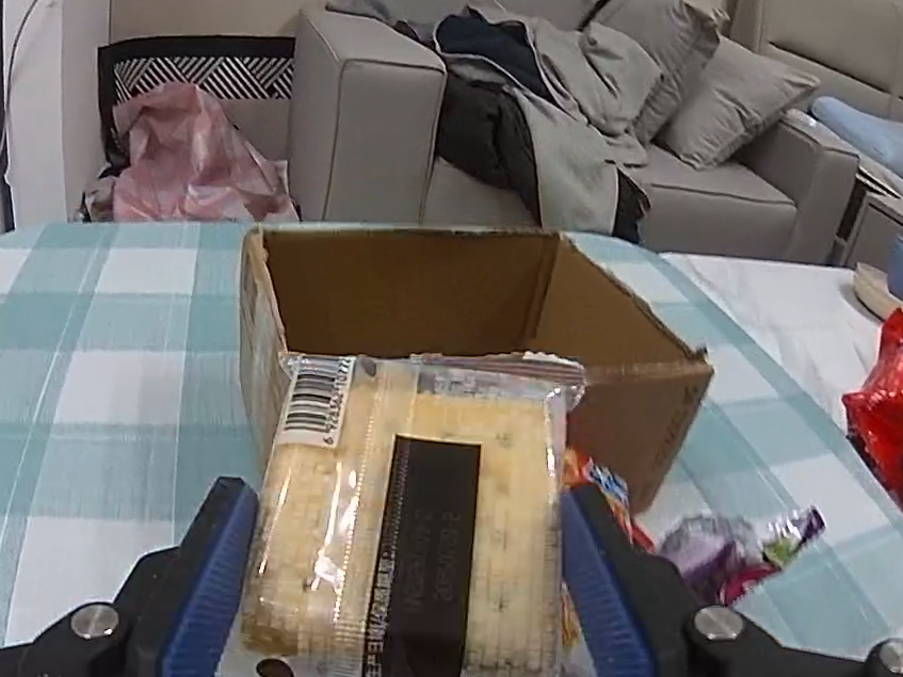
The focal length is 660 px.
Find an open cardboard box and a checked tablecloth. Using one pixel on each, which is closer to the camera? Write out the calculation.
Open cardboard box: pixel (426, 308), depth ≈ 43.8 cm
Checked tablecloth: pixel (43, 425), depth ≈ 35.8 cm
Compare the depths: 35.8 < 43.8
Closer to the camera: checked tablecloth
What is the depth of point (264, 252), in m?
0.354
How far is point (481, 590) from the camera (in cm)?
11.7
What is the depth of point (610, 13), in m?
1.581
